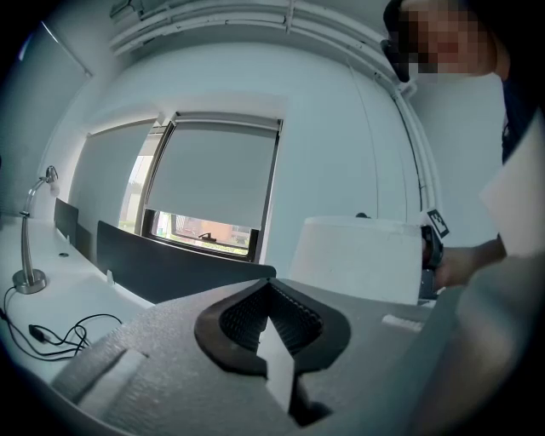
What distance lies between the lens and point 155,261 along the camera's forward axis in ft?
1.086

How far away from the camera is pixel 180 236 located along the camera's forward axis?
0.930 metres

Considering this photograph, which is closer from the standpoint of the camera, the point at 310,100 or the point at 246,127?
the point at 310,100

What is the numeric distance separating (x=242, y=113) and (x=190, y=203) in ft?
2.048

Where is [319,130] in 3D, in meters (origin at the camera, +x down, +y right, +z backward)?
(-0.409, 0.225, -0.520)

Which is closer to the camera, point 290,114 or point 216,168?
point 290,114

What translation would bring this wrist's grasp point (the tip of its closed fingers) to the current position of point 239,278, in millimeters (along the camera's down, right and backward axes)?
(130, -103, -243)

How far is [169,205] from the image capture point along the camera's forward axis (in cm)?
60.0

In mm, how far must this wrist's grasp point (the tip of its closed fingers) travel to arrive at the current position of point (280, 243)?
342

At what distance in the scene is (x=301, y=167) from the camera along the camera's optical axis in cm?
48.8

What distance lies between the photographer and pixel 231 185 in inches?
25.54

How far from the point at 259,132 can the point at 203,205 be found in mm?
535

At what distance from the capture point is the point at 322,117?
1.747 ft

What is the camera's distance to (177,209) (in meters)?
0.606

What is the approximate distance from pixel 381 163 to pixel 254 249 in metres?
0.884

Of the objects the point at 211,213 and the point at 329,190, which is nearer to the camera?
the point at 329,190

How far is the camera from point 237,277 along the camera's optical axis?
35.3cm

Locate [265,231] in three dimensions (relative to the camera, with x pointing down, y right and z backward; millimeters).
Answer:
(67, -32, -606)

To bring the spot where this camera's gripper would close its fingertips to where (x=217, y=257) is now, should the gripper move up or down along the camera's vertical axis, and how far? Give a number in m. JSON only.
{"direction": "down", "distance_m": 0.067}

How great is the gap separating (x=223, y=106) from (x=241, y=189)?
53.8 centimetres

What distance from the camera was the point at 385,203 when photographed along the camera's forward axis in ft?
1.784

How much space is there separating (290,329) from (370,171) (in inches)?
29.57

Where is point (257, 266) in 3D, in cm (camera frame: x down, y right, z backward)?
(14.7, -4.2, -36.2)

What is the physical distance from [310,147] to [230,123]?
20.98 inches

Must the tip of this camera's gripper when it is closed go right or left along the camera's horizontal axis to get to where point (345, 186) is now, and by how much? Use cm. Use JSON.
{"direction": "right", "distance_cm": 31.4}
